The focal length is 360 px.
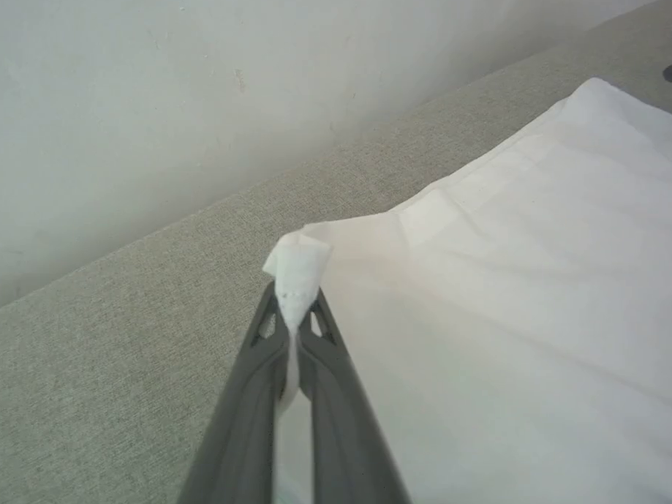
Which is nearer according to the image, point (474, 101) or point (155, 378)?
point (155, 378)

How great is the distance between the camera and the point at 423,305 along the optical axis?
18.3 cm

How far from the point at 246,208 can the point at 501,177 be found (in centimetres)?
16.0

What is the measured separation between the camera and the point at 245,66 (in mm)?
274

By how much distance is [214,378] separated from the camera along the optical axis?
16.6cm

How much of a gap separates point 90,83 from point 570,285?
311 millimetres

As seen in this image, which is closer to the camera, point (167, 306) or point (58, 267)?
point (167, 306)

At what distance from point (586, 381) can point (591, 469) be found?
1.37 inches

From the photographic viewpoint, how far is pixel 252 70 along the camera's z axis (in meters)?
0.28

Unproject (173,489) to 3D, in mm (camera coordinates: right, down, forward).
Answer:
(-66, 96, 142)

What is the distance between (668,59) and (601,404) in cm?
33.5

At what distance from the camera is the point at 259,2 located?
0.791 feet

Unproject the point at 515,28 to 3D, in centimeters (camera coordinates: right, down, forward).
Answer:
(20.6, -25.6, 41.2)

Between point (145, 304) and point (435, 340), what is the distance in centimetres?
15.1

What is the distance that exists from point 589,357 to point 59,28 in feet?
1.08

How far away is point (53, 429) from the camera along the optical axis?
155 mm

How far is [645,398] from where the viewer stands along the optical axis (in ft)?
0.52

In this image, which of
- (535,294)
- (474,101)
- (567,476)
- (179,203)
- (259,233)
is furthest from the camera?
(179,203)

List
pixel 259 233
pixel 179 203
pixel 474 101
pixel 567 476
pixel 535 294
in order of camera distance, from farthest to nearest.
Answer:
pixel 179 203, pixel 474 101, pixel 259 233, pixel 535 294, pixel 567 476

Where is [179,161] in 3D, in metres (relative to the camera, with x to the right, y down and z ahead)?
(-0.141, -0.082, 0.312)

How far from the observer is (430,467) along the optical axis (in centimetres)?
14.6

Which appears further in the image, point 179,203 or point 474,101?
point 179,203

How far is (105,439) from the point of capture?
0.15 m
